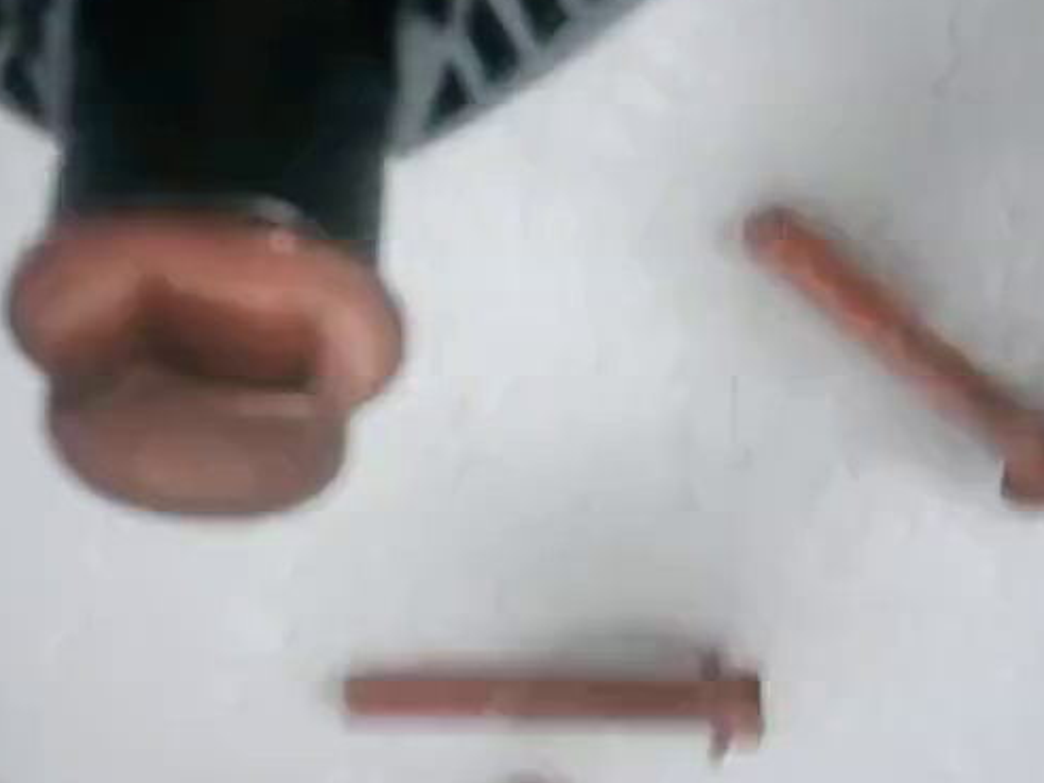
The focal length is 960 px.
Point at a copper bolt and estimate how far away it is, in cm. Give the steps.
Location: (722, 701)
Edge pixels: (346, 707), (760, 713)
Span in pixels = sqrt((760 - 346)^2 + (713 - 707)^2) = 414 px
Actual span ≈ 11.1 cm
Depth = focal length * actual span / span in pixels = 960 * 11.1 / 414 = 25.7 cm
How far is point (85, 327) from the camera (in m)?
0.096
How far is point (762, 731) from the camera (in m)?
0.247
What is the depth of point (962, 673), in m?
0.251
